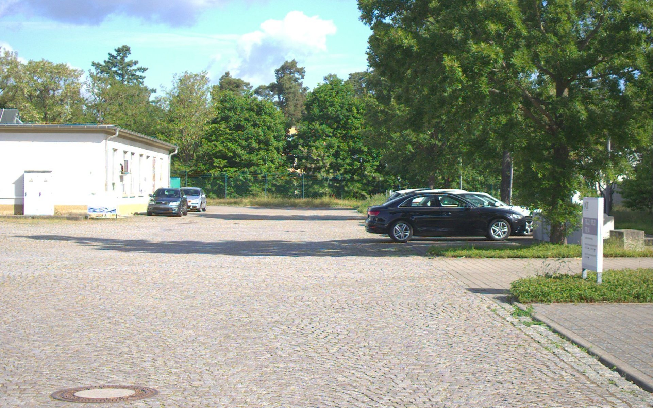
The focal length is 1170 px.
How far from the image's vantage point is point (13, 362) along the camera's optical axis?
34.4 feet

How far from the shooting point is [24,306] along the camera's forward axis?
1545 cm

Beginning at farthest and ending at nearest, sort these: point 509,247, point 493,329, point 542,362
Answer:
point 509,247
point 493,329
point 542,362

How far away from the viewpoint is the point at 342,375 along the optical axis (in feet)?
32.0

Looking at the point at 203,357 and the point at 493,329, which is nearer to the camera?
the point at 203,357

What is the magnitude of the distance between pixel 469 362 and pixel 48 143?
4578 centimetres

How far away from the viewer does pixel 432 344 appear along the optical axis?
11.6 meters

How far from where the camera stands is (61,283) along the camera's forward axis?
18768 mm

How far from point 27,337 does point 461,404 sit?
5.73m

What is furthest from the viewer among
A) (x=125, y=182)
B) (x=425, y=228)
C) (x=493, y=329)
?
(x=125, y=182)

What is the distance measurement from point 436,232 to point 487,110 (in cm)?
694

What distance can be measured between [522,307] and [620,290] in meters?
1.47

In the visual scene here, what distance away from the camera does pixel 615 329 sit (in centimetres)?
1265

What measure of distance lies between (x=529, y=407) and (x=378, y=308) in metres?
6.88

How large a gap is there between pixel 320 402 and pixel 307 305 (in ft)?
22.7

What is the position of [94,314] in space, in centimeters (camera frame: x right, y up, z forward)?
(-284, -140, 1438)

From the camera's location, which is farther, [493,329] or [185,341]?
[493,329]

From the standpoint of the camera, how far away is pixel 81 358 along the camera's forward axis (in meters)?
10.8

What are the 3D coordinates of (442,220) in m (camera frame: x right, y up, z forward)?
(3.38, -0.59, 33.37)

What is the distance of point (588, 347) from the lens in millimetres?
11310

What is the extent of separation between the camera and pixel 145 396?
8740mm

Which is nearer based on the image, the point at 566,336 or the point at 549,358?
the point at 549,358

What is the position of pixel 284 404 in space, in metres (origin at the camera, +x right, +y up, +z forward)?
(-0.29, -1.48, 8.46)
